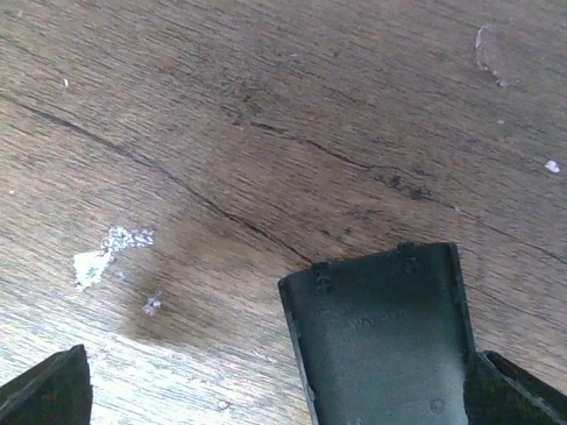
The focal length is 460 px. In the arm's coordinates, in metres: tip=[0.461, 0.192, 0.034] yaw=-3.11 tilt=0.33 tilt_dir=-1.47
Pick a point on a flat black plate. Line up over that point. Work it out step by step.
Flat black plate: at (383, 368)
Where the gripper would land: (295, 365)
Error right in the image ≈ 0.019 m
Error up in the image ≈ 0.001 m
Image right, in the arm's axes = (cos(yaw), sin(yaw)) = (cos(-3.11), sin(-3.11)) = (-1.000, -0.032)
Image up, in the arm's axes = (-sin(yaw), cos(yaw)) = (0.032, -1.000)
Move = error right * image right + error up * image up = 0.019 * (-1.000, -0.032) + 0.001 * (0.032, -1.000) = (-0.019, -0.002) m
New position = tip + move = (0.461, 0.192) + (-0.019, -0.002) = (0.442, 0.190) m
Distance to move = sqrt((-0.019)^2 + (-0.002)^2) = 0.019 m
Lined up already (within 0.02 m)? 0.019 < 0.02, so yes
